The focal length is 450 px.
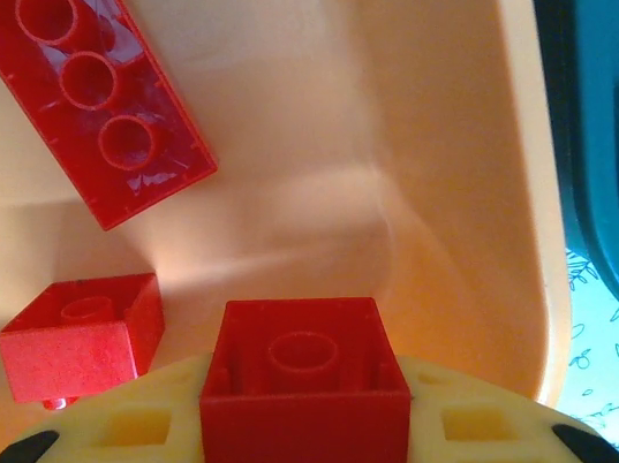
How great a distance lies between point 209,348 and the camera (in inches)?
5.70

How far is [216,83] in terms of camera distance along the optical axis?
123mm

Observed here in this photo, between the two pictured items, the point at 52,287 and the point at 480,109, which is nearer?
the point at 480,109

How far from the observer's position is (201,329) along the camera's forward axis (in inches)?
5.63

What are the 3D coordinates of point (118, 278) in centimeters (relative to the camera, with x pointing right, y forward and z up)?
(-5.7, 13.3, -1.4)

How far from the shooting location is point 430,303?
0.13 meters

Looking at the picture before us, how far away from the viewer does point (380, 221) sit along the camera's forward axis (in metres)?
0.14

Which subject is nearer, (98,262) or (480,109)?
(480,109)

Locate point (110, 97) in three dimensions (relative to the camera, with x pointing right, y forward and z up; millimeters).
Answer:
(-46, 100, 31)

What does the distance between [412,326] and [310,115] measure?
0.07m

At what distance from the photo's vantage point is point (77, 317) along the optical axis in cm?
11.3

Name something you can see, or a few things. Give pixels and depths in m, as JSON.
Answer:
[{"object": "long red brick", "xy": [73, 76], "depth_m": 0.099}, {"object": "square red brick", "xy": [303, 393], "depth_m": 0.065}]

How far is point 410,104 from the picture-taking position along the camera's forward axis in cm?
11.6

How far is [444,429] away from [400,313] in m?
0.07

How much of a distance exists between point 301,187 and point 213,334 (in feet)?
0.18

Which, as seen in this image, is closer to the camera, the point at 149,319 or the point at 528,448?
the point at 528,448

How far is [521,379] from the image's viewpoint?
9.8 centimetres

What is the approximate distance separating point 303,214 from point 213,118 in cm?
3.9
